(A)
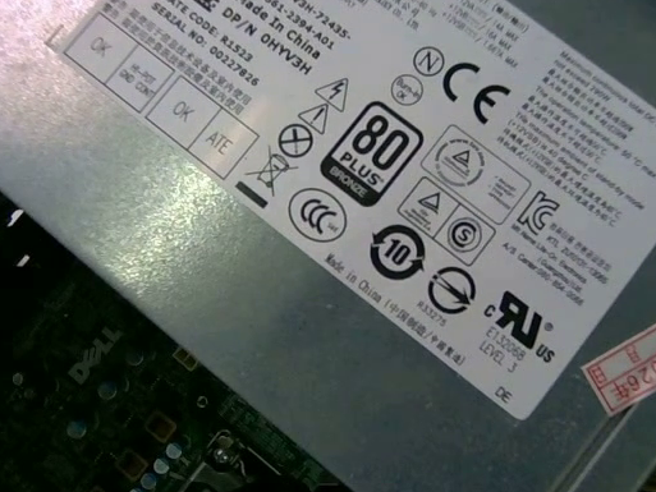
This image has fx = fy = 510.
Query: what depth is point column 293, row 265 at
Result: The camera is 0.066 m from point column 293, row 265.
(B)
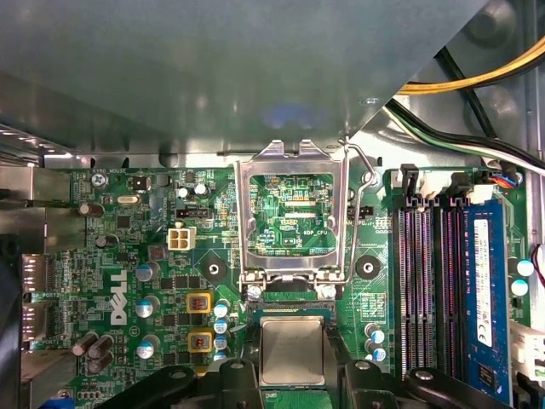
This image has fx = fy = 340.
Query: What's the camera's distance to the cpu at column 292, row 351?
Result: It's 0.156 m away.
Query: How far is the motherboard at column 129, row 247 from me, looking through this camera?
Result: Roughly 0.165 m from the viewpoint.
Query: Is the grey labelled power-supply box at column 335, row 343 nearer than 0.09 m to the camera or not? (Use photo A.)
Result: yes
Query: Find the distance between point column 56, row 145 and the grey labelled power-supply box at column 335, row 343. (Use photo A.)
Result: The distance is about 0.046 m.
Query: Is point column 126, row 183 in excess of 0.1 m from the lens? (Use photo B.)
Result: yes
